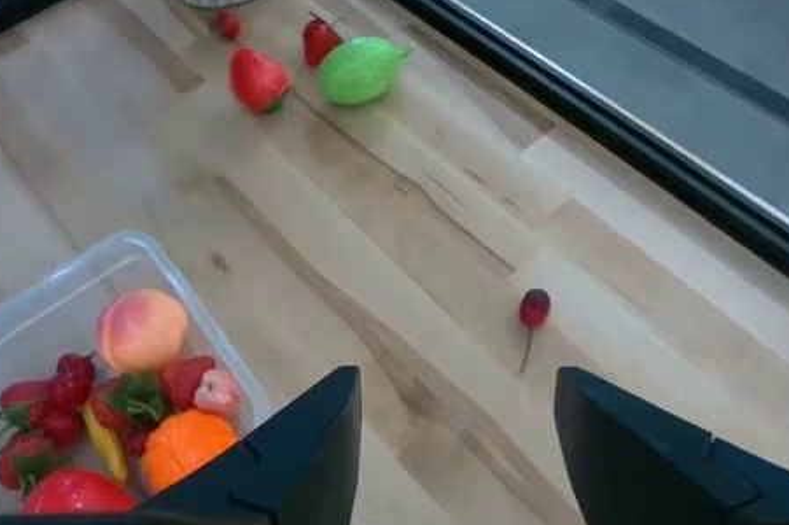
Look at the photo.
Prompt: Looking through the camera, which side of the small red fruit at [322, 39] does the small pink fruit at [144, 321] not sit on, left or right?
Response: Right.

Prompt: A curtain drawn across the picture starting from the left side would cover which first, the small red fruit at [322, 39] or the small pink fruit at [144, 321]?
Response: The small pink fruit.

